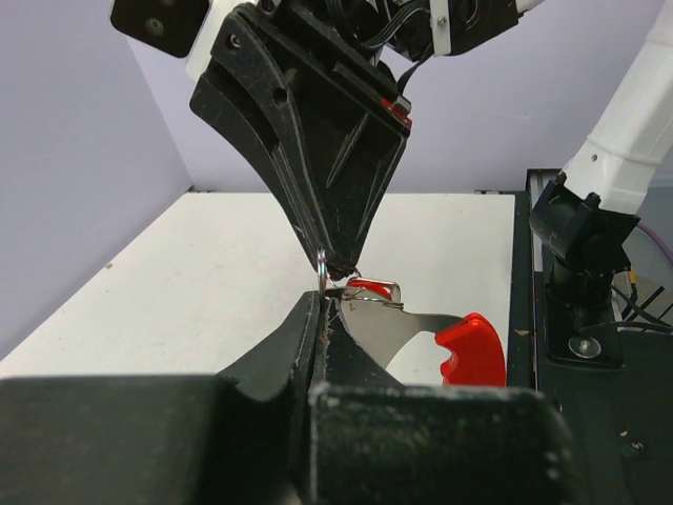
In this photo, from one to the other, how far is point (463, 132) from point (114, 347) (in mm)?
652

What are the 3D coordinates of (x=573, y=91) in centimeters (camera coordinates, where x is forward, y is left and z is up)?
(62.4, -36.5, 25.4)

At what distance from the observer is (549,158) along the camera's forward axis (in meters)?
0.699

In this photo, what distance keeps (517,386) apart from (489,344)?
30.8cm

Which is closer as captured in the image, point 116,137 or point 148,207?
point 116,137

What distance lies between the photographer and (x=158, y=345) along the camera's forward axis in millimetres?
569

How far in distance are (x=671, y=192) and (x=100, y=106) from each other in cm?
96.5

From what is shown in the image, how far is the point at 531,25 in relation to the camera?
0.585 m

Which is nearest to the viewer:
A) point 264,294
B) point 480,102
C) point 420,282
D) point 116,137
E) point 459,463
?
point 459,463

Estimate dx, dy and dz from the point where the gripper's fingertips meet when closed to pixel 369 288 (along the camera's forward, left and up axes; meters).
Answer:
(0.012, -0.019, 0.005)

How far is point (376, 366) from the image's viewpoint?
8.5 centimetres

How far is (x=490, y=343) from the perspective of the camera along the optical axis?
163 mm

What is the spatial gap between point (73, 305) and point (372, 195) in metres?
0.678

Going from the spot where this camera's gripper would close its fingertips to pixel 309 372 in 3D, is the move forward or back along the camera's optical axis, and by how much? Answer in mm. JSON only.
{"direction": "back", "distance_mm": 68}

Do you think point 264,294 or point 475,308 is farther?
point 264,294

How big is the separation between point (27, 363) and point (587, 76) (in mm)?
922

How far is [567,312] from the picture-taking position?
469mm

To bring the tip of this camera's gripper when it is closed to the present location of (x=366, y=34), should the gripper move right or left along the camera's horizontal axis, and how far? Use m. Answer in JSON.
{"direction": "right", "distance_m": 0.024}

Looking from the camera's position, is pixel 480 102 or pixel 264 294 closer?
pixel 264 294

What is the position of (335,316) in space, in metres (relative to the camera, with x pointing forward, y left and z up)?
(0.120, 0.000, -0.017)

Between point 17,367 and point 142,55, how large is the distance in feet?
2.005

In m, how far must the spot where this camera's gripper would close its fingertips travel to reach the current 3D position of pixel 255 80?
0.106

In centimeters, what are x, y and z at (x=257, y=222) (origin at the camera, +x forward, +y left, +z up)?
(78.0, 14.5, 6.5)

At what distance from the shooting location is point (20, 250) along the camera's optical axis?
0.642 meters

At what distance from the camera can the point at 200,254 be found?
73.1 cm

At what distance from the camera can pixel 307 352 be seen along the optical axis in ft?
0.300

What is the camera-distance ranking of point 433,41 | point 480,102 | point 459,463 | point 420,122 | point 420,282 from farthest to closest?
point 420,122
point 480,102
point 420,282
point 433,41
point 459,463
